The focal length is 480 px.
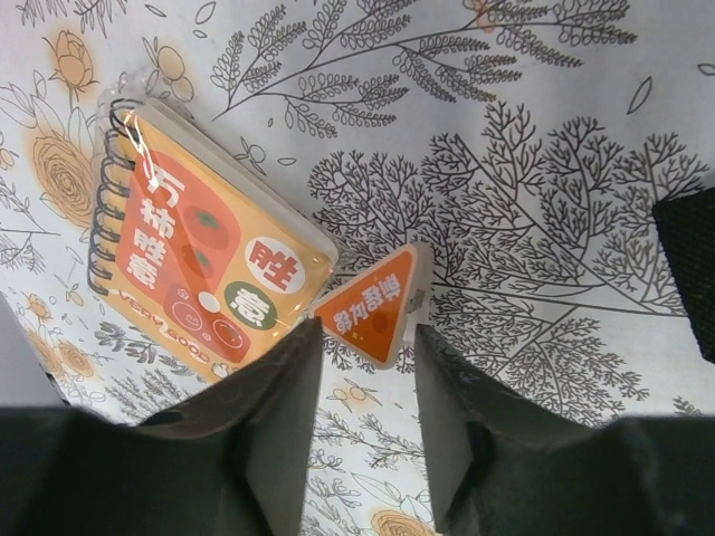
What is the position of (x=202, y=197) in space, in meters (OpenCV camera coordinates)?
(-0.049, -0.022, 0.153)

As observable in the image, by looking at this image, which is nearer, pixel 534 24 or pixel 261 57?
pixel 534 24

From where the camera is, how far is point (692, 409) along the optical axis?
125 mm

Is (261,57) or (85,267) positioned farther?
(85,267)

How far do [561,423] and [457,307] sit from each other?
0.233 ft

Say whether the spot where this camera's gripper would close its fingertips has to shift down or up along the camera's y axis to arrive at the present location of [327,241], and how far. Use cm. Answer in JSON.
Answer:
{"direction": "up", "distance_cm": 2.8}

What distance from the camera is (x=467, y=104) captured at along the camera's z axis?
0.112m

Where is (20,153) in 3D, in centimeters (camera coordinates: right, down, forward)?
(-14.3, -4.9, 20.6)

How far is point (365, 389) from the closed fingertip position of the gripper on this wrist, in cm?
4.2

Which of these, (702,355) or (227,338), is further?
(227,338)

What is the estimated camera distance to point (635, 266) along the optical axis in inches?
4.44

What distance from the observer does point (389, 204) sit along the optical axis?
13.5 centimetres

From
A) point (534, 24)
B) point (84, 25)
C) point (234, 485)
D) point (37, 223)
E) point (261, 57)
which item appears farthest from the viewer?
point (37, 223)

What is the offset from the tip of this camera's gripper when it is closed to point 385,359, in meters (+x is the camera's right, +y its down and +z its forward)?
(0.007, 0.006, -0.009)

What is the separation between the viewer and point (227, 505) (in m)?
0.069

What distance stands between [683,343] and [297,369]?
0.317 ft

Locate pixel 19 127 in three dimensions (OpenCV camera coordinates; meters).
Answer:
(-0.137, -0.057, 0.197)

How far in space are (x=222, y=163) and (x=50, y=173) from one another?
104mm

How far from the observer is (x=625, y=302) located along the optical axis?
0.118 meters

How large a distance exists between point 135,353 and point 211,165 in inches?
5.91

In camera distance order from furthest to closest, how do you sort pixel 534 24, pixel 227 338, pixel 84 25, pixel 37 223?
1. pixel 37 223
2. pixel 227 338
3. pixel 84 25
4. pixel 534 24

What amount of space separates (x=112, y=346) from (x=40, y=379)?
0.217 meters

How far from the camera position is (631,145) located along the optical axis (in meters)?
0.100

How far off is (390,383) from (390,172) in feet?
0.267

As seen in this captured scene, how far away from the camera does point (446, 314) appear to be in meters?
0.146

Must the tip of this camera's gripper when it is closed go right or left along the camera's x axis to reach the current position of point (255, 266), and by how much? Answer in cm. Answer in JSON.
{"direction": "left", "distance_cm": 3.6}

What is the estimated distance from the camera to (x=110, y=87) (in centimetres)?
16.2
